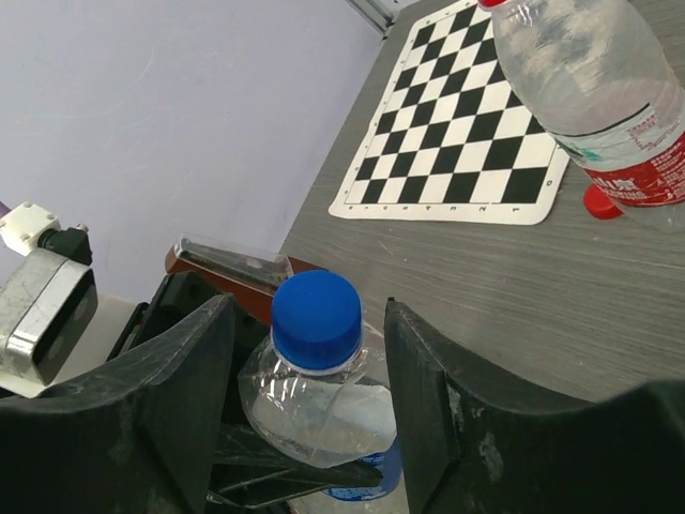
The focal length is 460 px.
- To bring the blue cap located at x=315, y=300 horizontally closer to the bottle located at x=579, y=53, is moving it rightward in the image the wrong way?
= no
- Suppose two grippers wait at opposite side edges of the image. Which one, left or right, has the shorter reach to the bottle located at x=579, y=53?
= right
